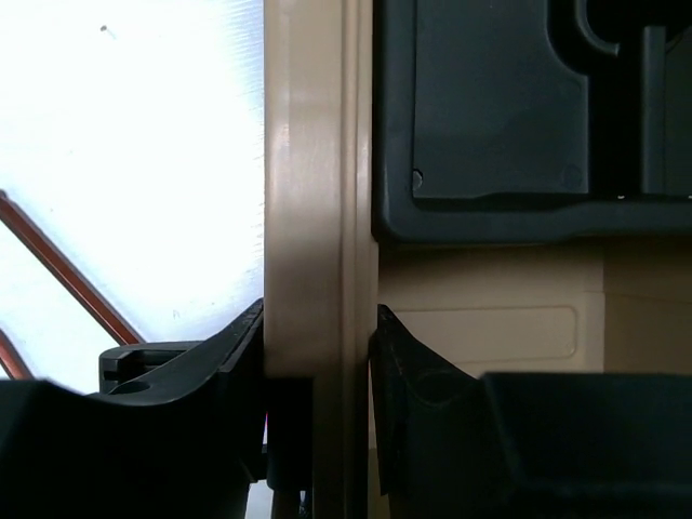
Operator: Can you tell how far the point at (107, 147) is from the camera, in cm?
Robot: 25.4 cm
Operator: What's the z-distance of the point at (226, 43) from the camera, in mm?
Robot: 260 mm
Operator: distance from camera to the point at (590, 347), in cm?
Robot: 28.6 cm
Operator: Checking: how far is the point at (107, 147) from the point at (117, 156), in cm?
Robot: 0.8 cm
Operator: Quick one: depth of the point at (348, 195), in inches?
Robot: 4.3 in
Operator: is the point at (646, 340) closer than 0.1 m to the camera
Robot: no
